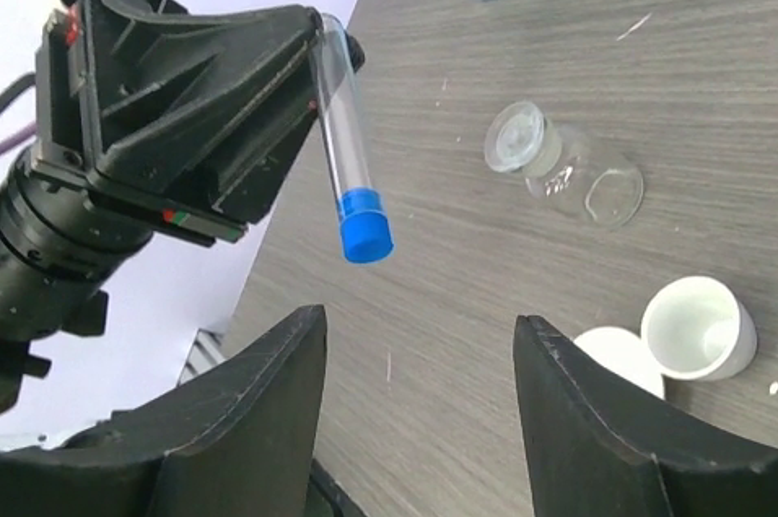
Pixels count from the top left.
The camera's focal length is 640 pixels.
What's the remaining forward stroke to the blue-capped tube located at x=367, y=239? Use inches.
0.8 inches
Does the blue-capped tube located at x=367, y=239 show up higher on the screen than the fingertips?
yes
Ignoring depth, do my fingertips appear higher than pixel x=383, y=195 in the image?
no
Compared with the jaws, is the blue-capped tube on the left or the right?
left
